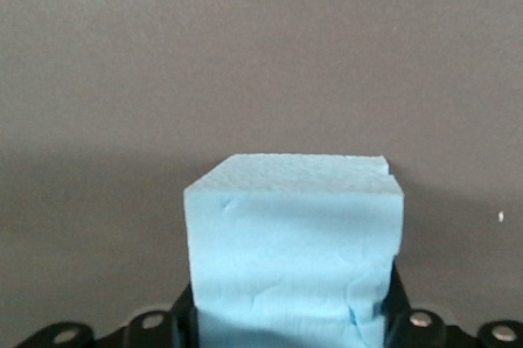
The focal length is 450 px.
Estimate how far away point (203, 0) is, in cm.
16.7
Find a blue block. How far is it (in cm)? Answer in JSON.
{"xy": [294, 235], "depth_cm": 12.1}
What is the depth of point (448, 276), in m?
0.17
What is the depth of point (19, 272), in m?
0.18
